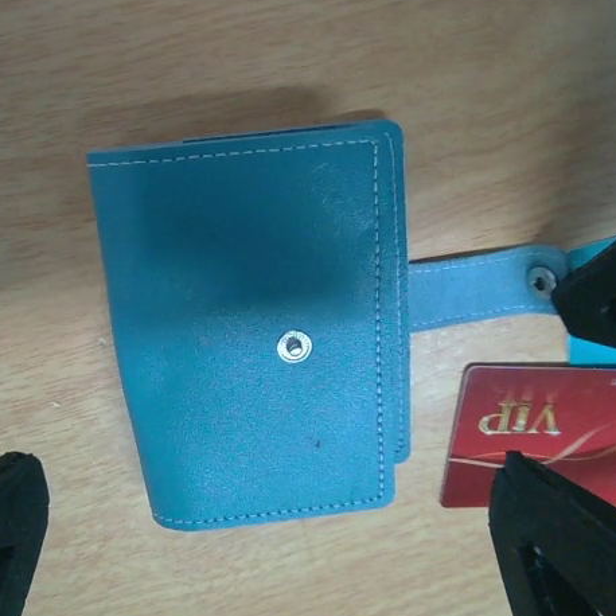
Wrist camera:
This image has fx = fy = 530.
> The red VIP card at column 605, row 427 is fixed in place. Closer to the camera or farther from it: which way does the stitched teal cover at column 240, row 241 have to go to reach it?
farther
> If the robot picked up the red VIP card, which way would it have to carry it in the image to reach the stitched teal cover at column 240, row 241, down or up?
up
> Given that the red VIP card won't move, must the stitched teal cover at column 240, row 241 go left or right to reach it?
right
